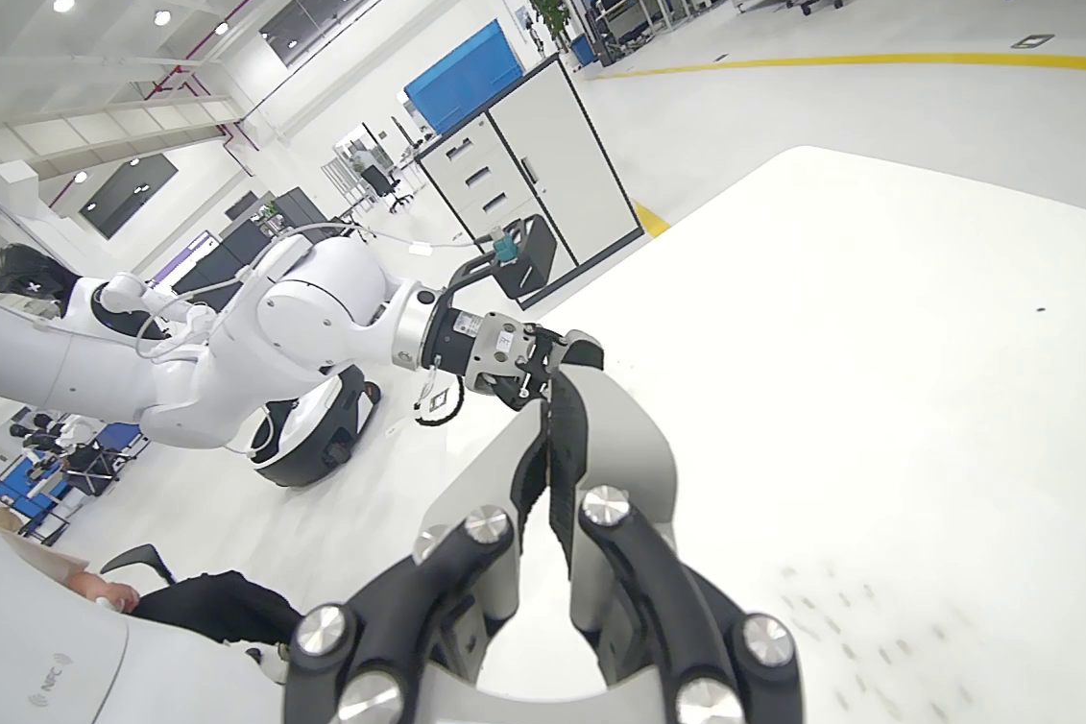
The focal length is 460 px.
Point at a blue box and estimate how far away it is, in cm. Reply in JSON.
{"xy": [475, 70], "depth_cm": 168.3}
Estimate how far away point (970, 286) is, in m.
0.318
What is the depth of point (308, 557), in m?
2.015
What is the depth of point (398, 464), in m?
2.127
